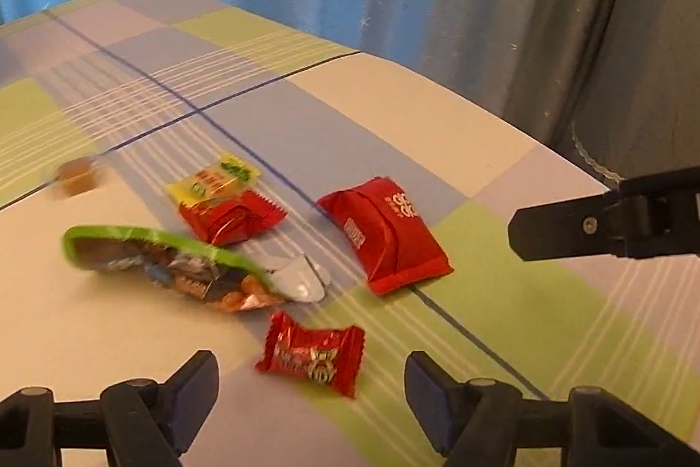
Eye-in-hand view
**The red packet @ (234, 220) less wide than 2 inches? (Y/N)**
Y

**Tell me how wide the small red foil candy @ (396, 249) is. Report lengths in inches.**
1.4 inches

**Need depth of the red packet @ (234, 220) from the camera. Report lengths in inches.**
9.0 inches

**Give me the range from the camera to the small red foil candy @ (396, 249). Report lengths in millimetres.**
220 millimetres

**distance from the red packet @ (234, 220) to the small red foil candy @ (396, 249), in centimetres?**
7.7 centimetres

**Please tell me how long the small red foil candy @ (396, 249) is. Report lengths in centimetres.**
5.3 centimetres

